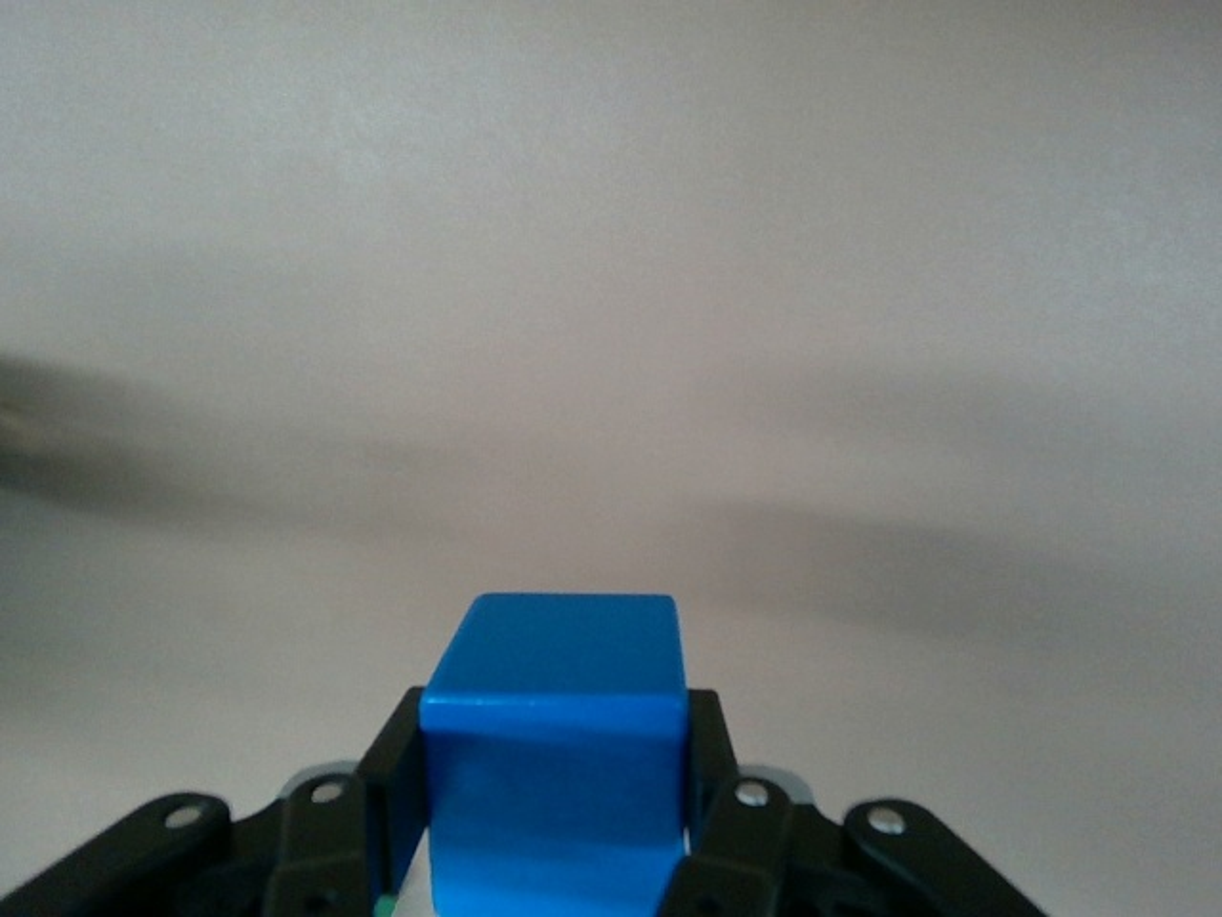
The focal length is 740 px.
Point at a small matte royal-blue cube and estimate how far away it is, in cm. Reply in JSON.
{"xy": [554, 705], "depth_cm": 13.5}
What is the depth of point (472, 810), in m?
0.138
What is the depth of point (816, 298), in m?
0.355
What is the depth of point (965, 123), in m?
0.326
